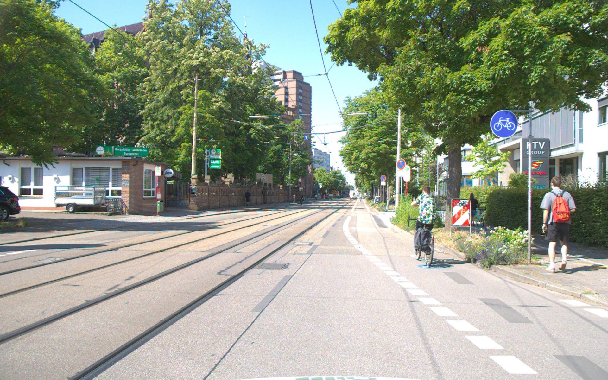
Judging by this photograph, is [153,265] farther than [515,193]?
No

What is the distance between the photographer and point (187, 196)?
164 feet

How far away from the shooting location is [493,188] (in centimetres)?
2675

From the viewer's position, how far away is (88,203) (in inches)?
1214

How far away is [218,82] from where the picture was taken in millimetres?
53840

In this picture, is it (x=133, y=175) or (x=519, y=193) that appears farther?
(x=133, y=175)

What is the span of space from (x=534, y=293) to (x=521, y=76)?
16.2ft

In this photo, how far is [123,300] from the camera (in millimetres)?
7246

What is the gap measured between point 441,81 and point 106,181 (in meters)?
26.3

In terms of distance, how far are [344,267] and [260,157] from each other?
61.0m

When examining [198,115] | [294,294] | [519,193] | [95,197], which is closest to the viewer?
[294,294]

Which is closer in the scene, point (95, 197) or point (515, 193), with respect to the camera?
point (515, 193)

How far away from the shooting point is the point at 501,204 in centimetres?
2404

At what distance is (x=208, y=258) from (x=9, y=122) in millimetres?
16001

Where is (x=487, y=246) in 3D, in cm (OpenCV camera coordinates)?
(408, 130, 1168)

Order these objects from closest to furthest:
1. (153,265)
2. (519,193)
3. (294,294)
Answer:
(294,294) → (153,265) → (519,193)

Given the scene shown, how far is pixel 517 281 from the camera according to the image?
933 cm

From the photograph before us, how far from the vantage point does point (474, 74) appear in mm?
12152

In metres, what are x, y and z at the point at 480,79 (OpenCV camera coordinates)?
(3.96, -2.37, 11.83)

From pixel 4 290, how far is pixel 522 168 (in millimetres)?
36828

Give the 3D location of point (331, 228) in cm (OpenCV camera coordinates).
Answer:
(98, 175, 2236)

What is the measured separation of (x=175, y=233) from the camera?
63.6 ft

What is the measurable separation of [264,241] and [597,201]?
9.68 m
